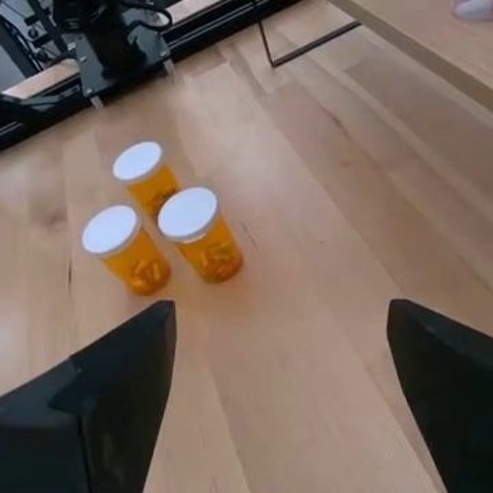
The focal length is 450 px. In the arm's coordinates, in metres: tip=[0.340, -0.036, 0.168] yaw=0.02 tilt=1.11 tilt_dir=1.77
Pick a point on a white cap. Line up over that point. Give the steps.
White cap: pixel (112, 226)
Where the gripper would land: (382, 490)
Gap right in the picture ≈ -0.160 m
Gap up in the picture ≈ 0.176 m
Picture right, in the arm's axes = (cos(yaw), sin(yaw)) = (cos(0.02), sin(0.02)) = (1.000, 0.020)
Picture up, in the arm's axes = (-sin(yaw), cos(yaw)) = (-0.020, 1.000)
Move = gap right * picture right + gap up * picture up = -0.160 * (1.000, 0.020) + 0.176 * (-0.020, 1.000) = (-0.164, 0.173) m
Target = tip + move = (0.340, -0.036) + (-0.164, 0.173) = (0.176, 0.137) m
Distance to move = sqrt((-0.164)^2 + 0.173^2) = 0.238 m
Lined up before moving (within 0.02 m)? 0.238 >= 0.02, so no
